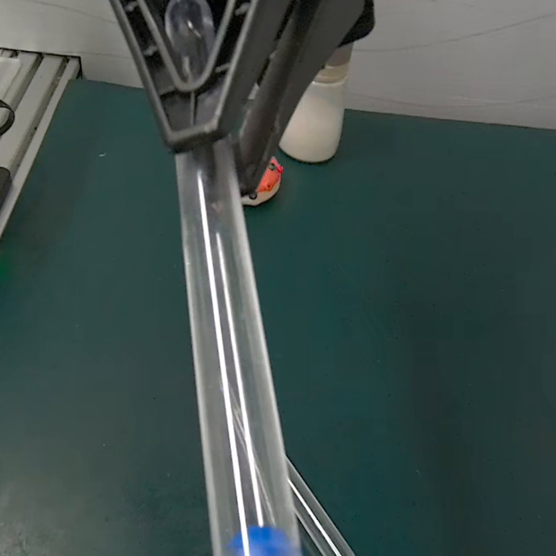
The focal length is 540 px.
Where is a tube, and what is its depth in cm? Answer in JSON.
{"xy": [256, 549], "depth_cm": 10.3}
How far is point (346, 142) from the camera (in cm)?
62.4
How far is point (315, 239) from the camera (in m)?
0.512
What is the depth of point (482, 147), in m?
0.650
